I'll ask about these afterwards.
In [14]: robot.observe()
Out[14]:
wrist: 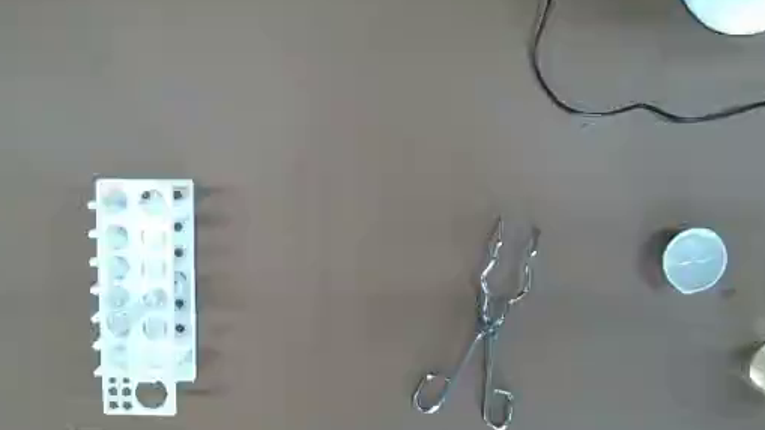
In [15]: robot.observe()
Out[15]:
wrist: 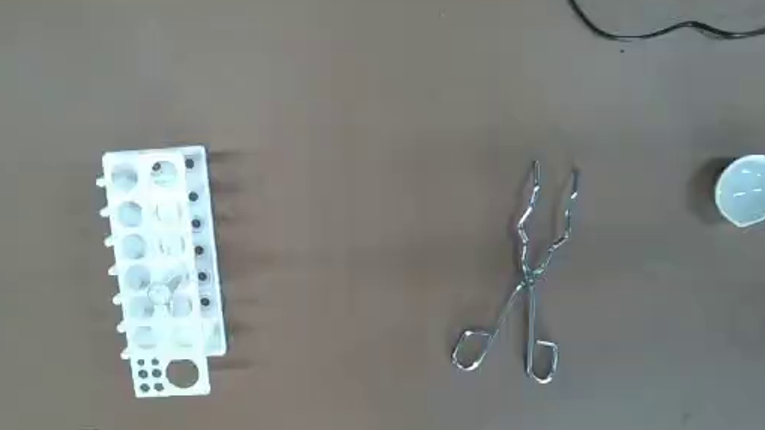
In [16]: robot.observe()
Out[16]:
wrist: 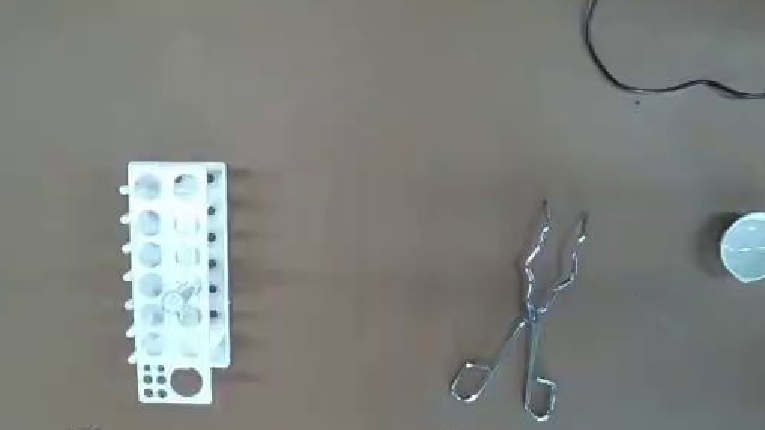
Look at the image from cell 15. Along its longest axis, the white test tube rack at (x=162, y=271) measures 22.5 cm.
